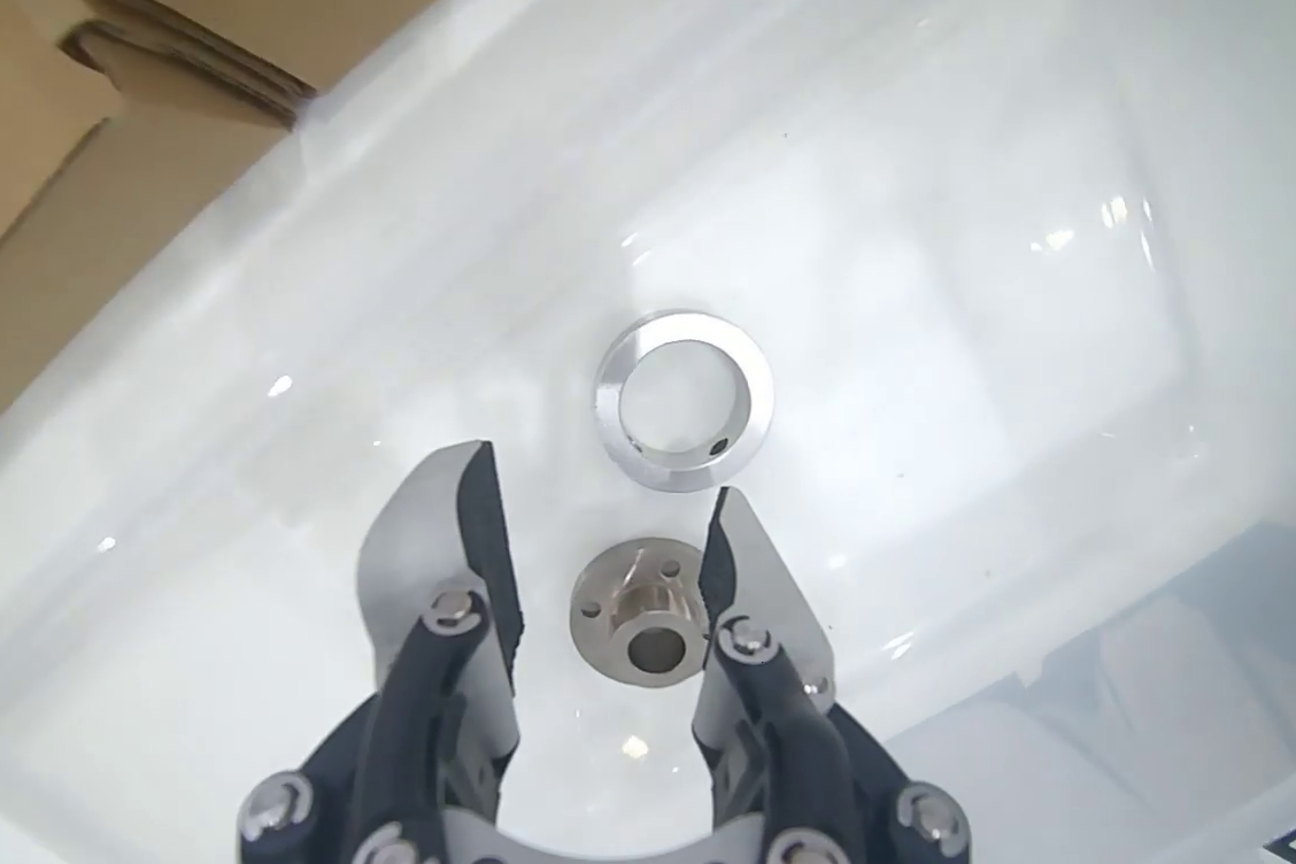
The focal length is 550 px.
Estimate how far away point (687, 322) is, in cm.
14.4
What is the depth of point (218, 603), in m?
0.189
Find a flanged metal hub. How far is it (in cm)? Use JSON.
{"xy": [640, 629], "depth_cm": 16.8}
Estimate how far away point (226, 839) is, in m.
0.241
